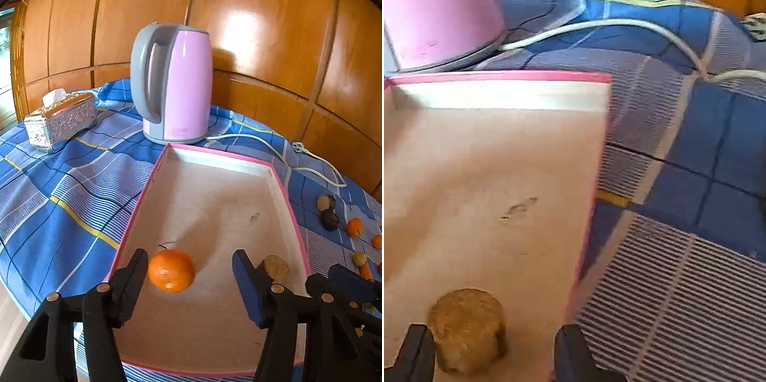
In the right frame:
> Find the distance between the pink-rimmed shallow tray seen at [503, 78] and the camera. Use inches. Format: JSON
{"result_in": 12.1}
> Which is nearer in depth, pixel [689, 180] or pixel [493, 94]? Format: JSON
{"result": "pixel [689, 180]"}
> So how far is the pink-rimmed shallow tray seen at [503, 78] from pixel [510, 88], in inches? Format: JSON
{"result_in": 0.4}
> Which of pixel [476, 4] and pixel [510, 88] is the camera farther from? Format: JSON
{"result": "pixel [476, 4]"}
> Pixel [738, 208] is how far from the camera, in inches? Format: JSON
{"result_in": 9.6}
